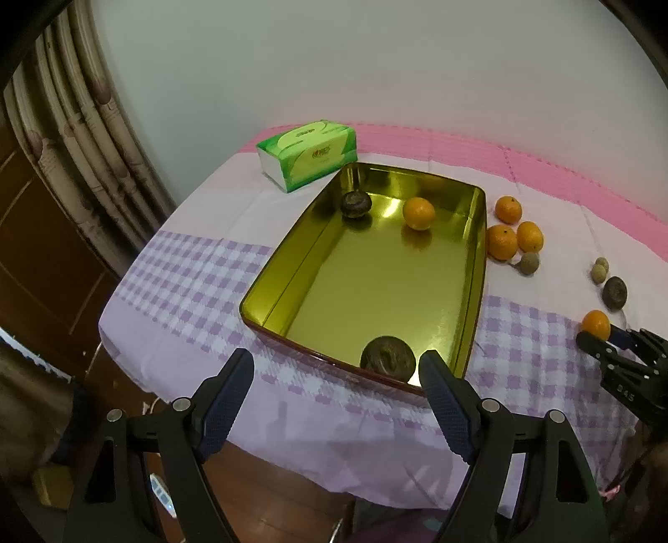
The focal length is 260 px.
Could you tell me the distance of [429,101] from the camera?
394mm

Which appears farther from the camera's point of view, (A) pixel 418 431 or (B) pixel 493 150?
(B) pixel 493 150

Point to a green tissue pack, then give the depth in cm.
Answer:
(309, 153), 33.0 cm

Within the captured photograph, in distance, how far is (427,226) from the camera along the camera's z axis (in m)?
0.265

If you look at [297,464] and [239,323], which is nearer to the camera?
[297,464]

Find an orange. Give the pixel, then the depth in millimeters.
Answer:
[419, 213], 259 millimeters

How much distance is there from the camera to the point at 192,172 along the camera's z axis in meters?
0.789

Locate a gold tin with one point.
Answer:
(476, 251)

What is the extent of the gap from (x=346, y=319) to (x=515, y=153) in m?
0.483

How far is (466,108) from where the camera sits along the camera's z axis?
14.70 inches

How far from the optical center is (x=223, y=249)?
12.02 inches

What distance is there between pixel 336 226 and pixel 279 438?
0.761 ft

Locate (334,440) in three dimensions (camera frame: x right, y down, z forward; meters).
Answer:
(-0.001, 0.122, 0.172)

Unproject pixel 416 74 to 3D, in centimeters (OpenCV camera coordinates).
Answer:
(15.5, -40.0, 35.8)

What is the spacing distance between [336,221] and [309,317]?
0.129 m

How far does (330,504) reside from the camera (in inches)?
19.49

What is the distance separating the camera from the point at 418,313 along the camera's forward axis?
8.83 inches

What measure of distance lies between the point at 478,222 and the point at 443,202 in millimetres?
58

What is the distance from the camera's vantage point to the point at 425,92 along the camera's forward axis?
0.382 m
